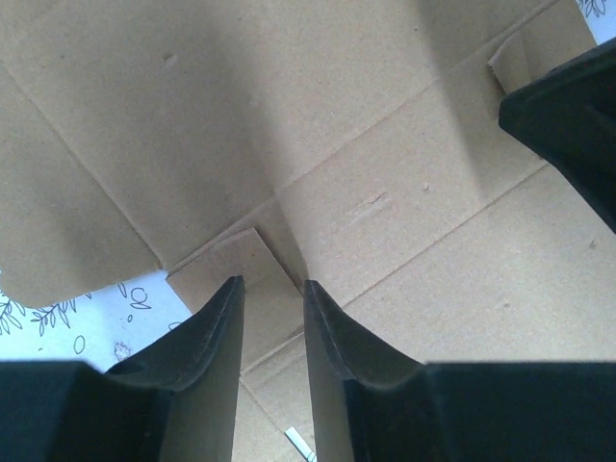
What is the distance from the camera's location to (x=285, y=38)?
0.461ft

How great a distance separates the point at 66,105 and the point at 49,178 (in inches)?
1.02

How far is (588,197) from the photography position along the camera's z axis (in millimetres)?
124

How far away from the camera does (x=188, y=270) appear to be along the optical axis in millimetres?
150

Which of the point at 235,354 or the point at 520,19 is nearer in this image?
the point at 235,354

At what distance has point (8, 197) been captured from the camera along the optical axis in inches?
5.41

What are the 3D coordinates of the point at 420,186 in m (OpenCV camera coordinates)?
(0.041, -0.017, 0.156)

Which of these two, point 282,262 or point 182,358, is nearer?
point 182,358

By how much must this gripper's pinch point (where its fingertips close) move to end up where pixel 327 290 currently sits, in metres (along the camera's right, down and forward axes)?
(0.019, 0.002, 0.010)

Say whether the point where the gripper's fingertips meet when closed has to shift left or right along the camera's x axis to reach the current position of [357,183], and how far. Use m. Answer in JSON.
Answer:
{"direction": "right", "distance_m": 0.029}

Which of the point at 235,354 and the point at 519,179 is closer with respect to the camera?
the point at 235,354

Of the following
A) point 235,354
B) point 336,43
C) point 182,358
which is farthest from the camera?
point 336,43

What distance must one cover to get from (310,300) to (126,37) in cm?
10.5

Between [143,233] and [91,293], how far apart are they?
3.0 cm

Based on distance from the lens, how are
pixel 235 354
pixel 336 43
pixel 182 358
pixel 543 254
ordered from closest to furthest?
pixel 182 358
pixel 235 354
pixel 336 43
pixel 543 254

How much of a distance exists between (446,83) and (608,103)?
5.4 centimetres

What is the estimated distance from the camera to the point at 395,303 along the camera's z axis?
163 millimetres

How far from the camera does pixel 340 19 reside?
0.142 meters

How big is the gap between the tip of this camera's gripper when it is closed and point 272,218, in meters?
0.025

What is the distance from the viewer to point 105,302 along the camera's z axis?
148mm

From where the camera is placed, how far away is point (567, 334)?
17.5 centimetres

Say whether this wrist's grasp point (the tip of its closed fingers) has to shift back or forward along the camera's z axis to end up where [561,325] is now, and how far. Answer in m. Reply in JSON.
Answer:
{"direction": "forward", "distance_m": 0.025}

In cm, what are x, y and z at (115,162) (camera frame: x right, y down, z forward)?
(-6.7, -2.4, 14.0)

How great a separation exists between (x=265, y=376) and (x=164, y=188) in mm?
82

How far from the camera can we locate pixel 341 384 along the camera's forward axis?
60 mm

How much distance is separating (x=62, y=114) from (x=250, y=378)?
0.118 meters

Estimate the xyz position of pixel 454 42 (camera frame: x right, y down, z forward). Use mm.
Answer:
(51, -66, 148)
